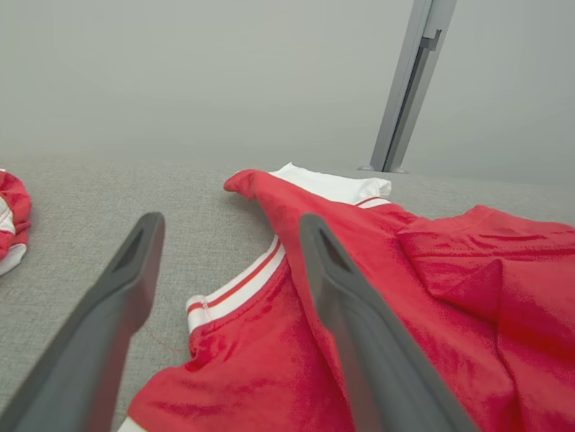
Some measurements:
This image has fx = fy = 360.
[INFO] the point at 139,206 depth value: 297 millimetres
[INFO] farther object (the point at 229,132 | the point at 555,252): The point at 229,132
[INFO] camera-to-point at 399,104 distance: 673 millimetres
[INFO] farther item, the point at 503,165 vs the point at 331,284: The point at 503,165
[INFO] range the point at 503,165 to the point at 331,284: 799 millimetres
